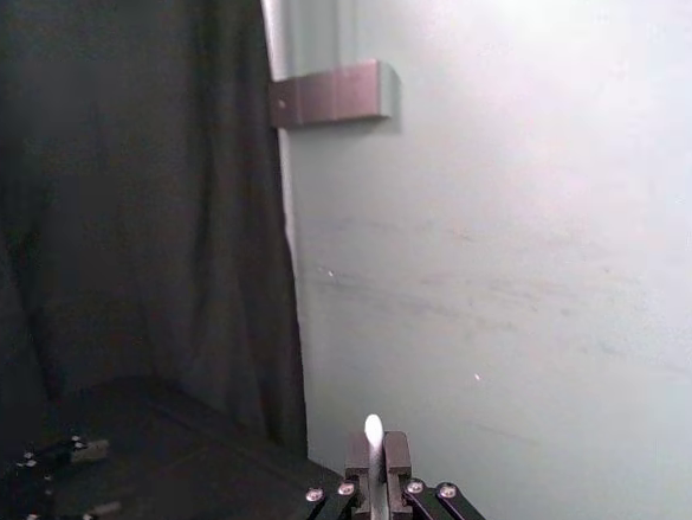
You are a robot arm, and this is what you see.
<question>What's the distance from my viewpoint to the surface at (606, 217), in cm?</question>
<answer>That's 62.3 cm.</answer>
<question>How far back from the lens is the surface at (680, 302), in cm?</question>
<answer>I'd say 58.7 cm.</answer>
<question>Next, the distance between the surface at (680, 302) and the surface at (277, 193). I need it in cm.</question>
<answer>The distance is about 70.4 cm.</answer>
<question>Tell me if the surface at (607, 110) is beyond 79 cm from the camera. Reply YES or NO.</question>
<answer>NO.</answer>
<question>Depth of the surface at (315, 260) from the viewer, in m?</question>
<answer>0.977 m from the camera.</answer>
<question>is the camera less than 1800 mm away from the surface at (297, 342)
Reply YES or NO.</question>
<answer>YES.</answer>
